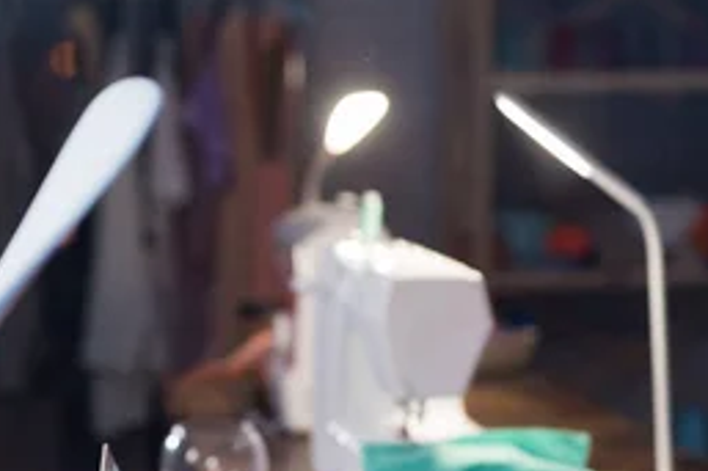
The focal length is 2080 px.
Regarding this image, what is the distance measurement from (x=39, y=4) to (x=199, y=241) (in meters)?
0.74

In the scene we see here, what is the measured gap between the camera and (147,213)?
16.4 ft

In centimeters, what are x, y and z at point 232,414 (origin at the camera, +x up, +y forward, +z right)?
(-28, 331, -19)

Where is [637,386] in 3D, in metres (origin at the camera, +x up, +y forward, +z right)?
(-0.40, 5.42, 0.74)

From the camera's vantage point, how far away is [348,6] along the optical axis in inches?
208

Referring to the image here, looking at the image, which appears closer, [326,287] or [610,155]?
[326,287]

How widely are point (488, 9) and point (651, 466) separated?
214 cm

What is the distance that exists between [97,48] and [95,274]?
542 mm

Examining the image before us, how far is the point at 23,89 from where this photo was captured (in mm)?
5043

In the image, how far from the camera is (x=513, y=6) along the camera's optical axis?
17.4 ft

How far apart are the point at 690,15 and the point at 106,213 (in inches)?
61.6

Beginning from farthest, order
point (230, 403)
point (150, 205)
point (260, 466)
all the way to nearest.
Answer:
point (150, 205), point (230, 403), point (260, 466)

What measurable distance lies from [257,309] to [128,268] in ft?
4.79

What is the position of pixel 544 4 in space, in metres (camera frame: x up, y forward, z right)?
(0.59, 5.31, 0.49)

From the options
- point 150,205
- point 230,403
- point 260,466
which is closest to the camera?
point 260,466

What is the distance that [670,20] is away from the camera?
5380mm

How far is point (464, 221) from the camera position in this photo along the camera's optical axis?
500 centimetres

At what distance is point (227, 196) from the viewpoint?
197 inches

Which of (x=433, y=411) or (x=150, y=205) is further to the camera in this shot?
(x=150, y=205)

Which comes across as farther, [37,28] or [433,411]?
[37,28]

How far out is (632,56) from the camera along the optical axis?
16.6ft

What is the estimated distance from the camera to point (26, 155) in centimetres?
498

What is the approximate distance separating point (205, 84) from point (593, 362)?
126 centimetres
